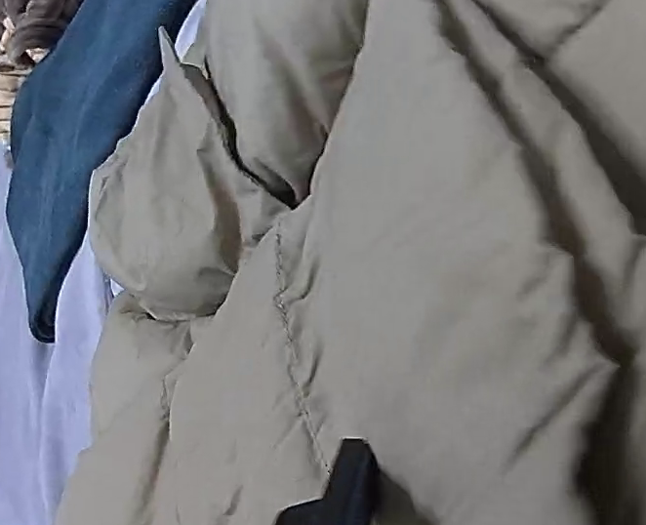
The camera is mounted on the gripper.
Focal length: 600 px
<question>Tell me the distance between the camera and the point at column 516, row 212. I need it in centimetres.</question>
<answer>Approximately 8.8 centimetres.</answer>
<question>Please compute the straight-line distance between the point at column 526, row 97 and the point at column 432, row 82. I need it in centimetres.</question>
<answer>Approximately 1.9 centimetres.</answer>
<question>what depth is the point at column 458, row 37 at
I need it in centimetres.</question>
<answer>Approximately 11.2 centimetres.</answer>
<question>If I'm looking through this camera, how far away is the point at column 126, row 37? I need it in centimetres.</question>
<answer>Approximately 43.0 centimetres.</answer>
